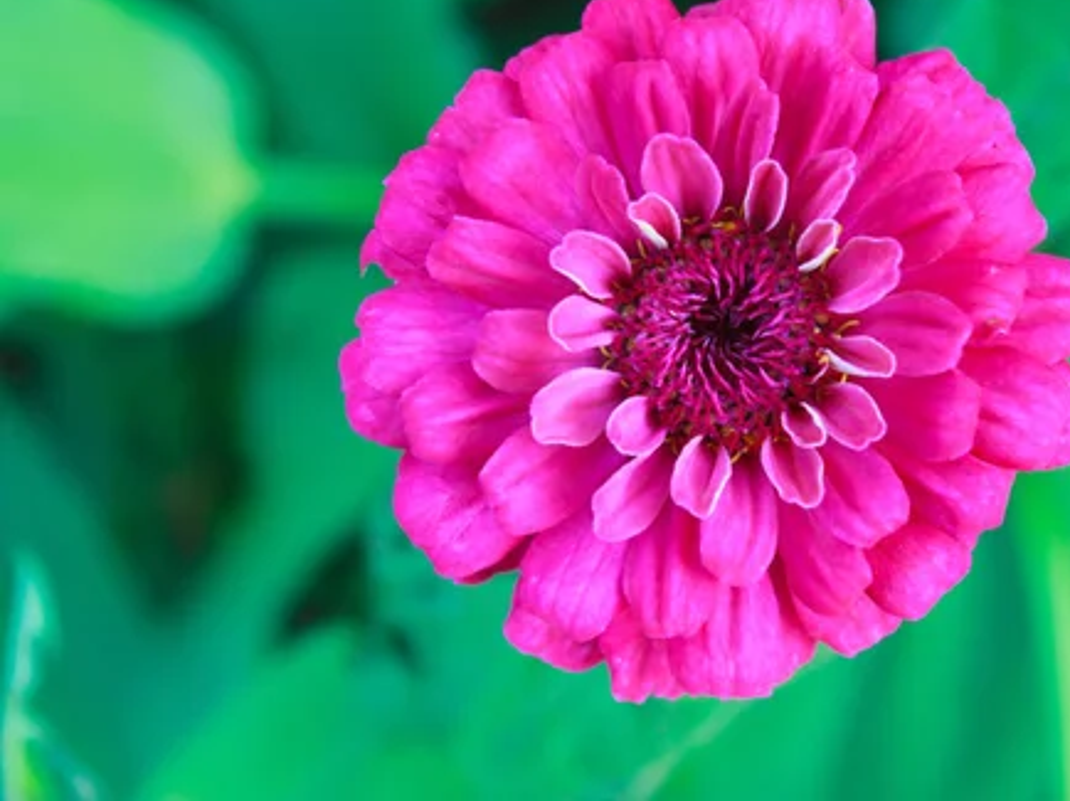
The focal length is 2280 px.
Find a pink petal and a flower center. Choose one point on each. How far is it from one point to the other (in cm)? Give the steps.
Pink petal: at (807, 65), depth: about 20.1 cm
Flower center: at (721, 333), depth: about 21.7 cm
Difference across the image: about 2.5 cm
Depth difference = 21.7 - 20.1 = 1.6 cm
Straight-line distance = sqrt(difference across the image^2 + depth difference^2) = sqrt(2.5^2 + 1.6^2) = 3.0 cm
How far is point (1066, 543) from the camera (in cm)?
25.4
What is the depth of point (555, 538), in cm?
20.1
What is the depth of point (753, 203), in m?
0.208
